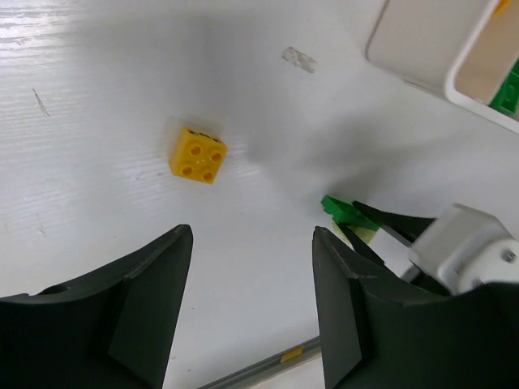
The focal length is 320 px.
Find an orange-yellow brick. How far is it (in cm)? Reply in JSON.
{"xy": [199, 154], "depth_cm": 22.5}
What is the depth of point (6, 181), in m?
0.204
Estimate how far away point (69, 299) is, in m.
0.058
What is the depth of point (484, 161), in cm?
40.0
